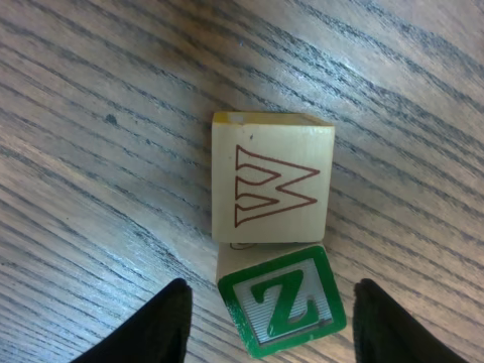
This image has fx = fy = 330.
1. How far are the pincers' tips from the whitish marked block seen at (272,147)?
Close to 46 millimetres.
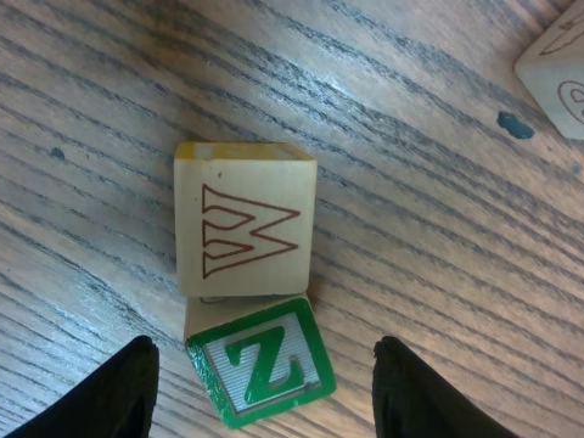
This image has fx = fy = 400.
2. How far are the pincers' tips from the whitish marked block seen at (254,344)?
Close to 7 millimetres.
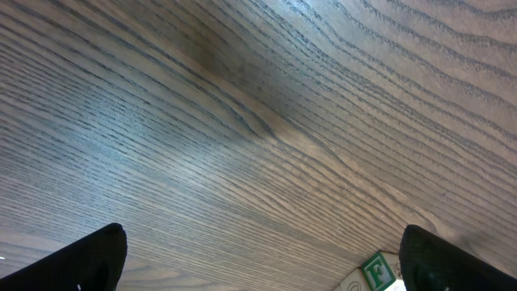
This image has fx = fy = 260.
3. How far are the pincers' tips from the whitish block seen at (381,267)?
Close to 199 millimetres.
